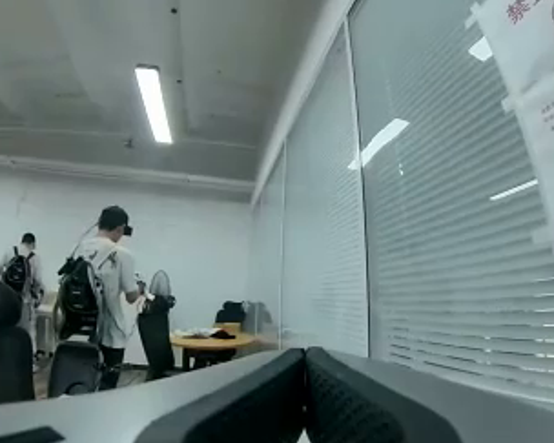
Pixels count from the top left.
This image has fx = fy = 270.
(1) Need depth of the surface at (268, 86) from the camera. I need it in centimeters. Just the number.
Solution: 315
(2) How far is the surface at (403, 201) from me, looking through this camera? I need it in centimeters. Just the number.
Solution: 63
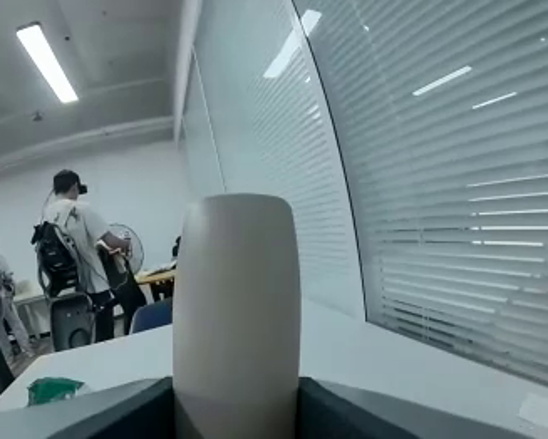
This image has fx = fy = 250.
(3) Need depth of the handset at (235, 389) from the camera. I need it in centimeters. Just the number.
Solution: 7
(4) How far is the surface at (324, 285) from me, looking through this camera? I need it in centimeters. Just the number.
Solution: 78
